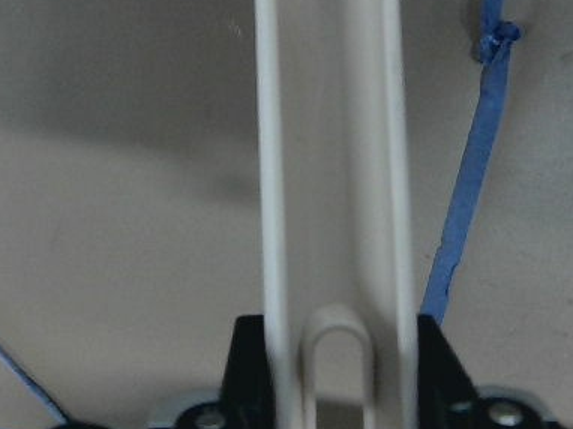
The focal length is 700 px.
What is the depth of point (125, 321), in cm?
27.6
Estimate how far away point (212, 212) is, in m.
0.268
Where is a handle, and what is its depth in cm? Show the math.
Location: (338, 267)
Opposite edges: (262, 202), (406, 199)
Apparent span = √((406 - 262)² + (202 - 199)²) = 144 px
True span ≈ 3.1 cm
Depth = focal length · true span / apparent span = 700 · 3.1 / 144 = 15.1 cm
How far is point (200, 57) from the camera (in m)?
0.256
